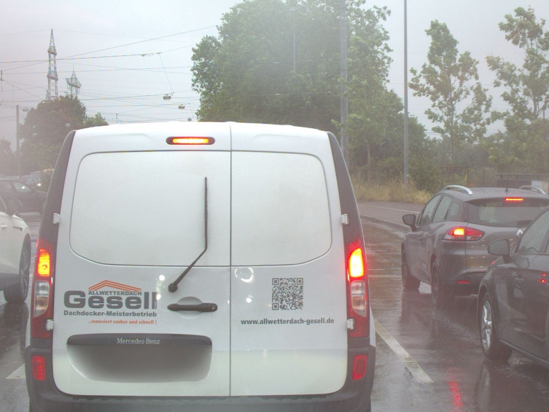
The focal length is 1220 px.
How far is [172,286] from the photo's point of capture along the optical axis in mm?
5762

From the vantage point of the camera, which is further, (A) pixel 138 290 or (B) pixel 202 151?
(B) pixel 202 151

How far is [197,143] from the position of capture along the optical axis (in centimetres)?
588

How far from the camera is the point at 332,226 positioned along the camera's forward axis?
5.83 meters

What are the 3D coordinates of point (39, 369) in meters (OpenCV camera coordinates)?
(-1.12, 0.77, 5.82)

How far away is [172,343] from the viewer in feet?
18.8

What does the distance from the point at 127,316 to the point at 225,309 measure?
0.47 metres

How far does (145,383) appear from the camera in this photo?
5755 mm

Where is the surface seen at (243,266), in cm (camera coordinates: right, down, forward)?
(-15, 29, 578)

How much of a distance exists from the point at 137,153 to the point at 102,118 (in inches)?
9.4

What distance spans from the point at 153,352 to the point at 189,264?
0.44 meters

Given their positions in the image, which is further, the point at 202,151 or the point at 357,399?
the point at 202,151

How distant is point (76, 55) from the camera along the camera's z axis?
18.8 ft

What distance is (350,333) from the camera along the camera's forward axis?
5833 mm

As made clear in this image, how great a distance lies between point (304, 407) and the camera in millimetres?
5779

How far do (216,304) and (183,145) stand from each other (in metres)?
0.77

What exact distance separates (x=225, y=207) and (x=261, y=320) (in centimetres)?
56

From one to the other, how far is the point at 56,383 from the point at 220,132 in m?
1.42

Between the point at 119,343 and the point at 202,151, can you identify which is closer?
the point at 119,343

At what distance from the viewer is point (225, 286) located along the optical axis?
577 centimetres

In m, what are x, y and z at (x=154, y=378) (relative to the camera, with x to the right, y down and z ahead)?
(-0.56, 0.80, 5.68)
